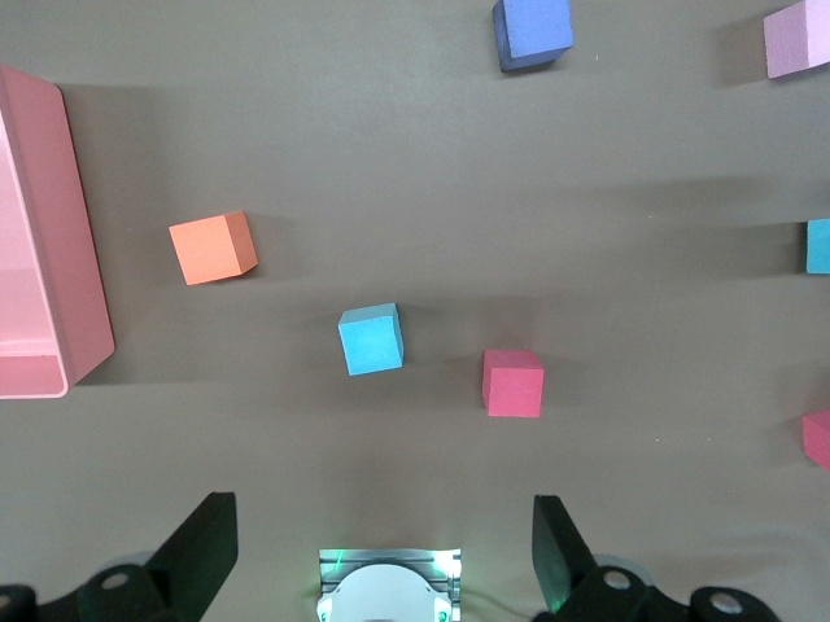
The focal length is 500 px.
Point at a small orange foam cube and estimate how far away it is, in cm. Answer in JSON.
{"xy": [214, 246], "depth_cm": 50.9}
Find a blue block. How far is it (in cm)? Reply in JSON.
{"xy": [370, 329], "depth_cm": 53.5}
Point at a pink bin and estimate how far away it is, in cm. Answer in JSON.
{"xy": [56, 331], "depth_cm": 49.2}
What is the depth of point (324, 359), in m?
0.609
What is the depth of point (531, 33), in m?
0.457
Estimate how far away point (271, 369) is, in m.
0.612
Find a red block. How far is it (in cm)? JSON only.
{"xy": [514, 372], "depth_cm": 55.0}
